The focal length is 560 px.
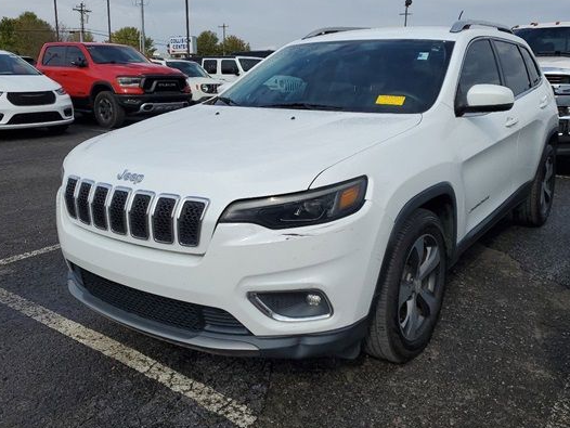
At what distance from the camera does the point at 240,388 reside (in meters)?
2.67

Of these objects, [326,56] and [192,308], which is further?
[326,56]

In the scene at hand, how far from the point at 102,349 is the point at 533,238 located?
3597 mm

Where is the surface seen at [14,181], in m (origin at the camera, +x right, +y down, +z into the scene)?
(-3.44, -0.41, 7.24)

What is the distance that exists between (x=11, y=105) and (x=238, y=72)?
8.63 meters

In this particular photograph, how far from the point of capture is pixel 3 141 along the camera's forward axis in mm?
10813

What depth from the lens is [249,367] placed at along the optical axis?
2.83m

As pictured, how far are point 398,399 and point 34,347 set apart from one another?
1953 mm

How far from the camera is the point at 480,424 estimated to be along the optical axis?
2355 mm

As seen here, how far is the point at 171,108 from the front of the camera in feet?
41.8

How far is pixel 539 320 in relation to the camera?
3.30m

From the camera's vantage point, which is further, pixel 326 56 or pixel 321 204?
pixel 326 56

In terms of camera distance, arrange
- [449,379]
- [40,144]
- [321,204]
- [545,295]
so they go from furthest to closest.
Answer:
[40,144], [545,295], [449,379], [321,204]

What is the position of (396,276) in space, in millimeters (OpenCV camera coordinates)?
(498, 281, 2494)

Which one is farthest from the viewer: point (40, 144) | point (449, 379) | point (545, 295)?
point (40, 144)

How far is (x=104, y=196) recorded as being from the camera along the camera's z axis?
2.57 meters

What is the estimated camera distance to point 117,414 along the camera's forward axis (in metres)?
2.49

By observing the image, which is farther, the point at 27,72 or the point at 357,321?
the point at 27,72

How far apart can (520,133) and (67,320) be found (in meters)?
3.36

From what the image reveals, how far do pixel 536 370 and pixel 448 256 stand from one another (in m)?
0.73

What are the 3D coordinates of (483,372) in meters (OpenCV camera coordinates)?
(0.98, 0.78, 2.74)

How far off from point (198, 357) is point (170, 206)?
3.31ft

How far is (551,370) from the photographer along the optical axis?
2.76 meters
